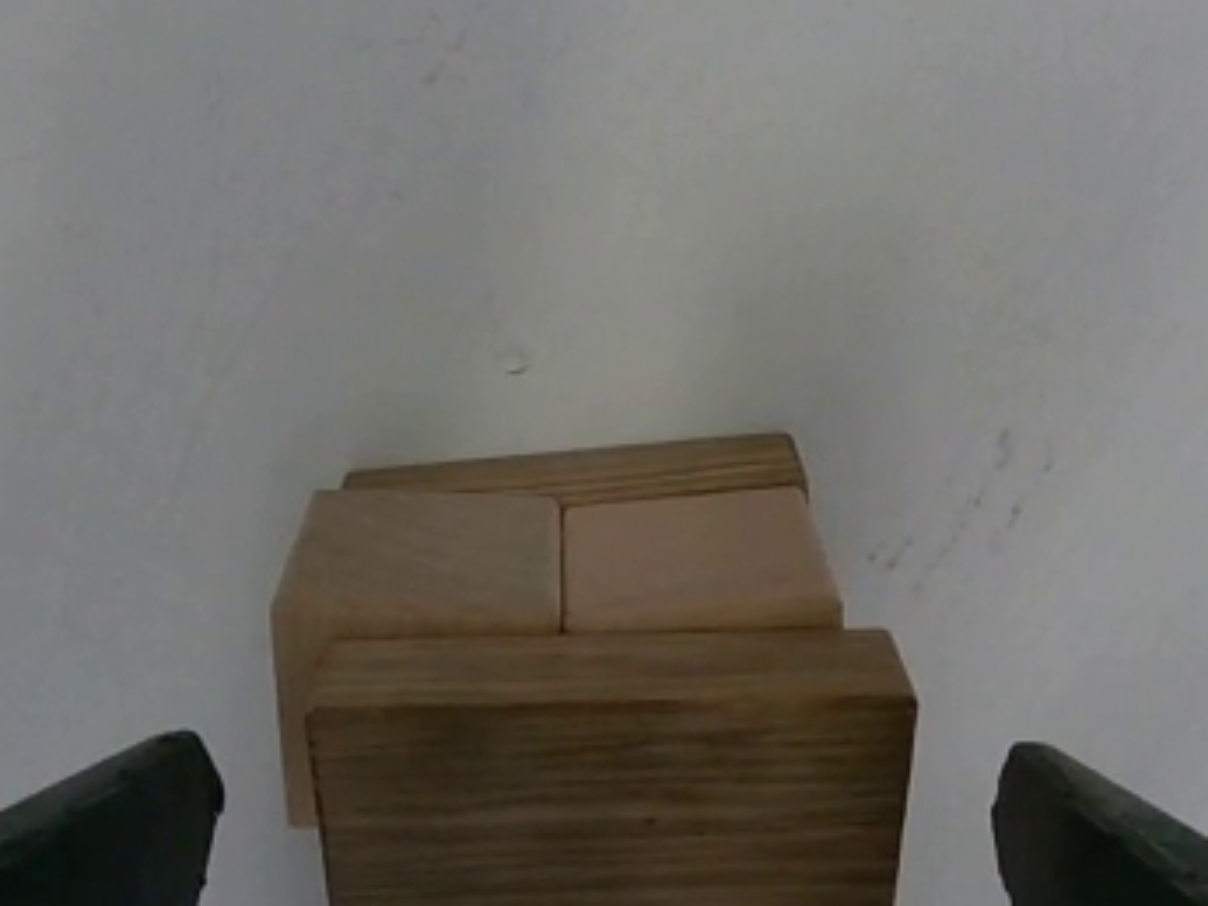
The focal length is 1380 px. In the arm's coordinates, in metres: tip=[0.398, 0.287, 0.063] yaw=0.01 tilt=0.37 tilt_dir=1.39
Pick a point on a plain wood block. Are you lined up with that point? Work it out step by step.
Plain wood block: at (530, 785)
Where the gripper would land: (598, 765)
Error right in the image ≈ -0.007 m
Error up in the image ≈ 0.006 m
Image right, in the arm's axes = (cos(yaw), sin(yaw)) = (cos(0.01), sin(0.01)) = (1.000, 0.010)
Image up, in the arm's axes = (-sin(yaw), cos(yaw)) = (-0.010, 1.000)
Move = error right * image right + error up * image up = -0.007 * (1.000, 0.010) + 0.006 * (-0.010, 1.000) = (-0.007, 0.006) m
New position = tip + move = (0.398, 0.287) + (-0.007, 0.006) = (0.391, 0.293) m
Distance to move = sqrt((-0.007)^2 + 0.006^2) = 0.009 m
Lined up (within 0.02 m)? 0.009 < 0.02, so yes
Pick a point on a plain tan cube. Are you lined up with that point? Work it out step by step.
Plain tan cube: at (684, 564)
Where the gripper would land: (598, 765)
Error right in the image ≈ 0.011 m
Error up in the image ≈ 0.017 m
Image right, in the arm's axes = (cos(yaw), sin(yaw)) = (cos(0.01), sin(0.01)) = (1.000, 0.010)
Image up, in the arm's axes = (-sin(yaw), cos(yaw)) = (-0.010, 1.000)
Move = error right * image right + error up * image up = 0.011 * (1.000, 0.010) + 0.017 * (-0.010, 1.000) = (0.011, 0.017) m
New position = tip + move = (0.398, 0.287) + (0.011, 0.017) = (0.409, 0.304) m
Distance to move = sqrt(0.011^2 + 0.017^2) = 0.02025 m
Lined up (within 0.02 m)? 0.02025 >= 0.02, so no
